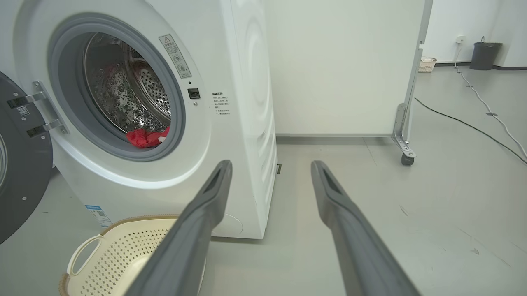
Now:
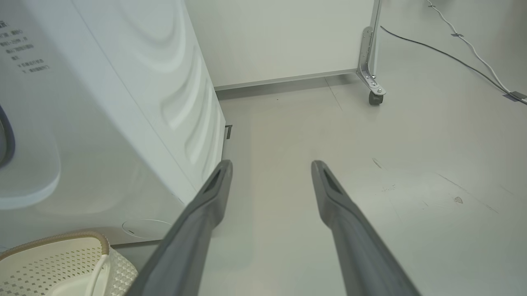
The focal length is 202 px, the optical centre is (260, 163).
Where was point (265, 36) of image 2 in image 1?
[319, 102]
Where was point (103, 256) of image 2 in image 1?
hidden
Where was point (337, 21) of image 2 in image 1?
[377, 97]
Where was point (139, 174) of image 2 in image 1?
[241, 178]
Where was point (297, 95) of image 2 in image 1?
[338, 148]
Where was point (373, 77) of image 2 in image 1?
[406, 142]
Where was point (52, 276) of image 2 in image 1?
[140, 248]
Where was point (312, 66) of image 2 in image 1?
[354, 127]
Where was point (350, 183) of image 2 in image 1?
[380, 223]
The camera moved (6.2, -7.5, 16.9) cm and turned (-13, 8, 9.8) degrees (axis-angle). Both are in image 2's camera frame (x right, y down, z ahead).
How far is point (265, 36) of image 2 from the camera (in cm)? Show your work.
Same point in image 1: (319, 102)
Lens distortion: small
With the camera's turn undone = (319, 102) rotated by (13, -8, -9.8) degrees = (278, 42)
Parallax in x = 278 − 265 = 13 px
Pixels from centre = 278 − 260 = 18 px
Depth = (focal length × move right − pixels from centre × move ahead) / parallax = (202 × 6.2 − 18 × 16.9) / 13 = (1252.4 − 304.2) / 13 = 948.2 / 13 = 72.9 cm
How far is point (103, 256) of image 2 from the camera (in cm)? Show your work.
Same point in image 1: hidden, so can't triangulate
Estimated depth ≈ 33.7 cm
